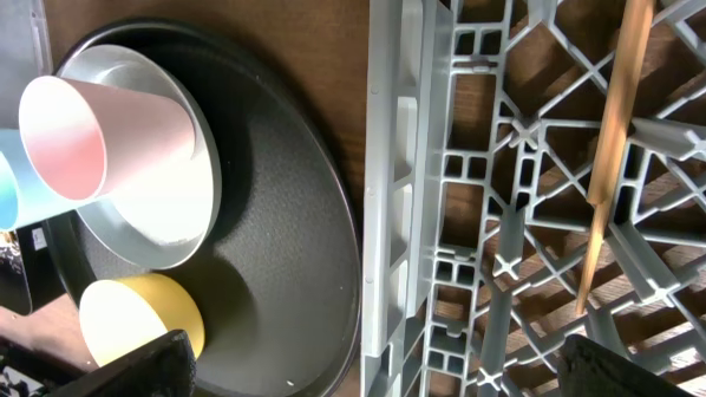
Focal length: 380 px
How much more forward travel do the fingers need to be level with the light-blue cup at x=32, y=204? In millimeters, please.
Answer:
178 millimeters
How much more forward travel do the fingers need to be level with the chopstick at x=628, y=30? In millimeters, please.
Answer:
120 millimeters
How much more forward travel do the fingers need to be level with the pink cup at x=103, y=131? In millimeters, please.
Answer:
153 millimeters
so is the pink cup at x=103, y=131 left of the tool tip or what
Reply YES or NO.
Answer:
YES
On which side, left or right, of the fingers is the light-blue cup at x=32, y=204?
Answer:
left
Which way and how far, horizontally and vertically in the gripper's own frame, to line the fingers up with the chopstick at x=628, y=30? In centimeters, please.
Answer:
right: 11.4 centimeters / up: 7.5 centimeters
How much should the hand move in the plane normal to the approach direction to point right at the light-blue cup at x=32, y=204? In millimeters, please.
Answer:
left: 249 millimeters / down: 38 millimeters
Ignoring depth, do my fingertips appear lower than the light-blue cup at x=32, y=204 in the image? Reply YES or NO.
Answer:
YES
